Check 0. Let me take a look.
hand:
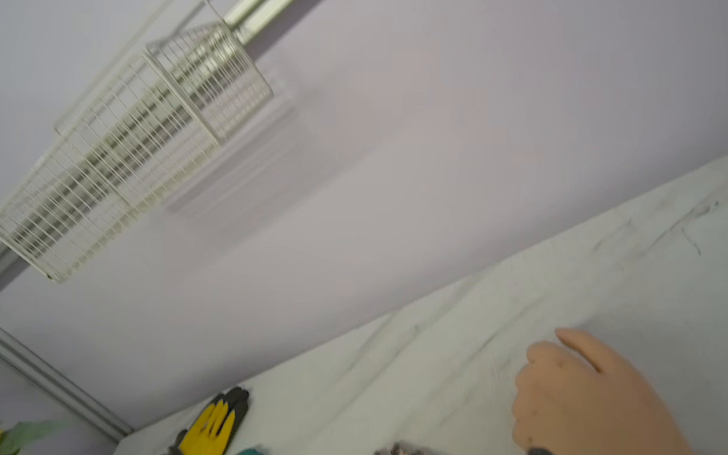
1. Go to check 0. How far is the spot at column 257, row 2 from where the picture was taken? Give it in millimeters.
402
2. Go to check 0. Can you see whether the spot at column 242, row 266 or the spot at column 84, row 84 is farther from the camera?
spot at column 242, row 266
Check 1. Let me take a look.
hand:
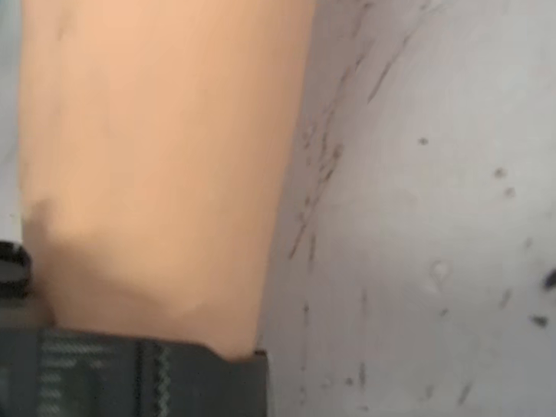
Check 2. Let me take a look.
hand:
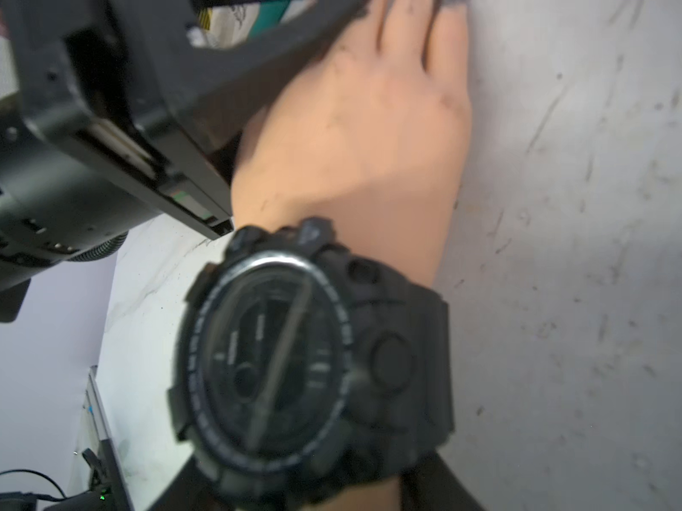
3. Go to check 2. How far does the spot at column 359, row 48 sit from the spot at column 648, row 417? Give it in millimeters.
116
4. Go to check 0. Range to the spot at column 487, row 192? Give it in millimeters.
503
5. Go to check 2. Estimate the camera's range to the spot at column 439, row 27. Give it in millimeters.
98
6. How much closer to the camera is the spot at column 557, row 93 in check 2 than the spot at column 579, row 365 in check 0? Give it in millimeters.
185
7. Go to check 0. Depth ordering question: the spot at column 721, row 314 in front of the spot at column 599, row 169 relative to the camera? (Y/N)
Y
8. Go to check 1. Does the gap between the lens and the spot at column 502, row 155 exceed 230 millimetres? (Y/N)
N
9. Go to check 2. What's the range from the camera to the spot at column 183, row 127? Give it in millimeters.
74
